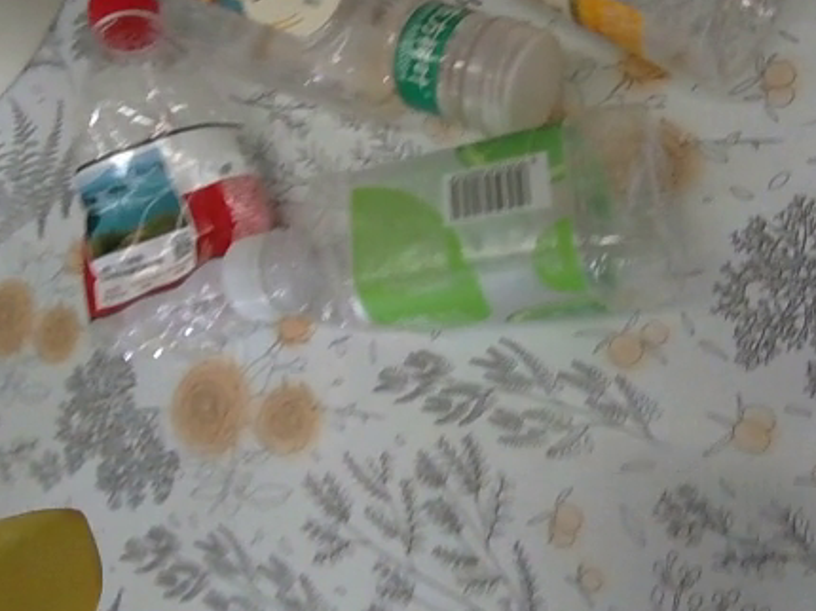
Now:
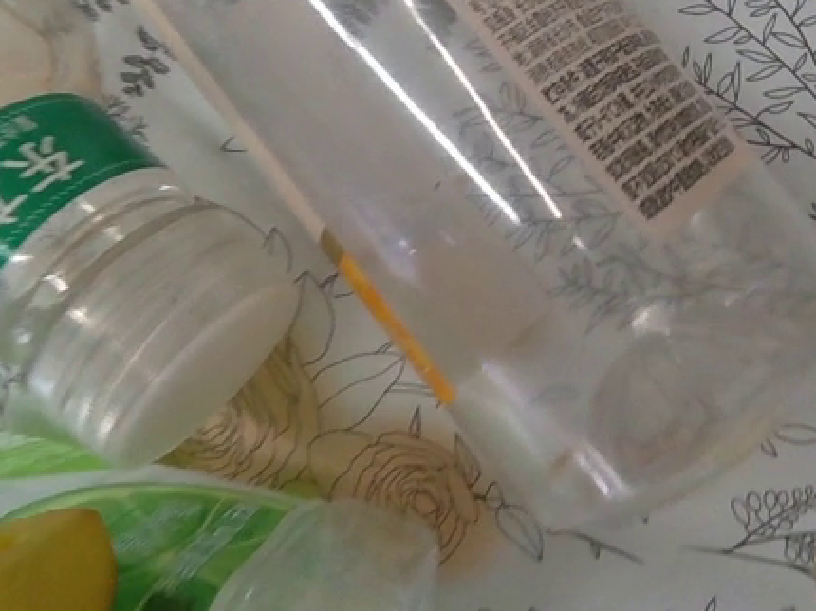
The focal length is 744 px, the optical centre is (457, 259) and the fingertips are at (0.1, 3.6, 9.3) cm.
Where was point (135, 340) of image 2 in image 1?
[495, 70]
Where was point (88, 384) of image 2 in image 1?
[482, 97]
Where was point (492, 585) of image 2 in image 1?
[705, 184]
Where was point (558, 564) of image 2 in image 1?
[738, 160]
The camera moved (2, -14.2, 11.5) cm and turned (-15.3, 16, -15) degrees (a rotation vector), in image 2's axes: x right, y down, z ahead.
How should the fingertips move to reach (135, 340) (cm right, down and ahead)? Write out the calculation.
Same point in image 1: (495, 70)
Lens distortion: small
Without the rotation = (495, 70) rotated by (15.3, -16, 15) degrees = (361, -177)
Parallax in y = -177 − 340 = -517 px
Pixels from centre = -177 − 259 = -436 px
Depth = (focal length × move down − pixels from centre × move ahead) ÷ parallax = (744 × (-14.2) − (-436) × 11.5) ÷ (-517) = (-10564.8 − (-5014)) ÷ (-517) = -5550.8 ÷ (-517) = 10.7 cm
Right of the camera = (x − centre x) × depth ÷ focal length = (135 − 457) × 10.7 ÷ 744 = -4.6 cm
Down from the camera = (y − centre y) × depth ÷ focal length = (340 − 259) × 10.7 ÷ 744 = 1.2 cm
From the fingertips = (right, down, depth) − fingertips = (-4.6, 1.2, 10.7) − (0.1, 3.6, 9.3) = (-4.7, -2.4, 1.4) cm
Between the fingers? no
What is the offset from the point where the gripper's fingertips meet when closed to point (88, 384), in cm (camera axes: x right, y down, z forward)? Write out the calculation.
Same point in image 1: (482, 97)
Lens distortion: small
Without the rotation = (482, 97) rotated by (15.3, -16, 15) degrees = (339, -150)
Parallax in y = -150 − 384 = -534 px
Pixels from centre = -150 − 259 = -409 px
Depth = (focal length × move down − pixels from centre × move ahead) ÷ parallax = (744 × (-14.2) − (-409) × 11.5) ÷ (-534) = (-10564.8 − (-4703.5)) ÷ (-534) = -5861.3 ÷ (-534) = 11.0 cm
Right of the camera = (x − centre x) × depth ÷ focal length = (88 − 457) × 11.0 ÷ 744 = -5.5 cm
Down from the camera = (y − centre y) × depth ÷ focal length = (384 − 259) × 11.0 ÷ 744 = 1.8 cm
From the fingertips = (right, down, depth) − fingertips = (-5.5, 1.8, 11.0) − (0.1, 3.6, 9.3) = (-5.6, -1.8, 1.7) cm
Between the fingers? no
